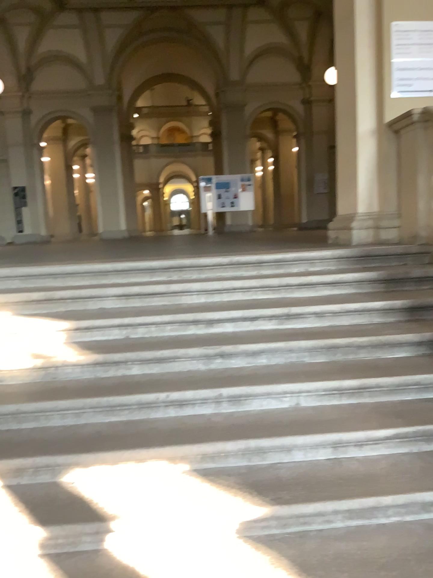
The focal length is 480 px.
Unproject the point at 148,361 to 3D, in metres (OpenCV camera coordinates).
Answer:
(-0.38, 0.45, 2.75)

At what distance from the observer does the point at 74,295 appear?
3.29m

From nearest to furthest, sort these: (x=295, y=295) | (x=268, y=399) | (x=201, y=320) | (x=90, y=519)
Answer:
(x=90, y=519) < (x=268, y=399) < (x=201, y=320) < (x=295, y=295)

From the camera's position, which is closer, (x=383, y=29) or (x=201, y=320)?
(x=201, y=320)

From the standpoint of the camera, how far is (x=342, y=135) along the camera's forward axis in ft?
14.9

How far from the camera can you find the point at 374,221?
4.25 m

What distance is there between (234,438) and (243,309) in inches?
43.2

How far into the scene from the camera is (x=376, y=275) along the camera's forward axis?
11.0 feet

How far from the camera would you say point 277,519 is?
1.98 metres

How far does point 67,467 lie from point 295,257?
2.14m

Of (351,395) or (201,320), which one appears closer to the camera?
(351,395)

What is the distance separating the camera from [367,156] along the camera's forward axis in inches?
167

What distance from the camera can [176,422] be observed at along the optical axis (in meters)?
2.37

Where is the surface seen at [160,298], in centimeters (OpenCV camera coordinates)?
(-38, 11, 333)

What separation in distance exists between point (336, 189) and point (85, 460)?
3.60 m

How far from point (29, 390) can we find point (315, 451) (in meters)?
1.53

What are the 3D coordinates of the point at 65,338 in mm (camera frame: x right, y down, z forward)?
(-923, 344, 2963)

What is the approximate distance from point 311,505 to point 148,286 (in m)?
1.93

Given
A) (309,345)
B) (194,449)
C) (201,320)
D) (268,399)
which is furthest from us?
(201,320)

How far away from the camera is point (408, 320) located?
306 cm

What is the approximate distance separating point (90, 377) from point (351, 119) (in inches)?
129

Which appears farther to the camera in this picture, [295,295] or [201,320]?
[295,295]

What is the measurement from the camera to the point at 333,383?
103 inches
